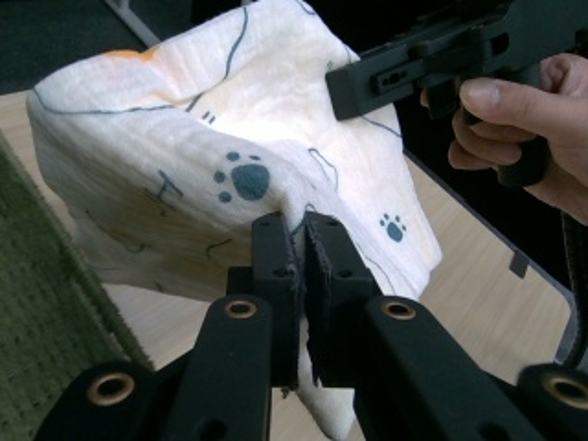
Compute the depth of the surface at column 418, row 175 in camera coordinates.
[A] 129 centimetres
[B] 60 centimetres
=> B
Is the surface at column 100, row 158 less than 6 centimetres out from the lens?
[A] Yes
[B] No
=> B
Which one is farther, camera-wise: the surface at column 81, row 37 or the surface at column 103, row 103?
[A] the surface at column 103, row 103
[B] the surface at column 81, row 37
=> B
The surface at column 158, row 394 nearer to the lens than the surface at column 550, row 346?
[A] No
[B] Yes
=> B
Checking: how far is the surface at column 184, row 70 from my camera right now?
[A] 10 centimetres
[B] 14 centimetres
[C] 7 centimetres
[D] 5 centimetres
=> B
Measure the surface at column 550, row 346 to the surface at column 158, row 394, straight line.
[A] 122 centimetres
[B] 26 centimetres
[C] 56 centimetres
[D] 266 centimetres
=> C
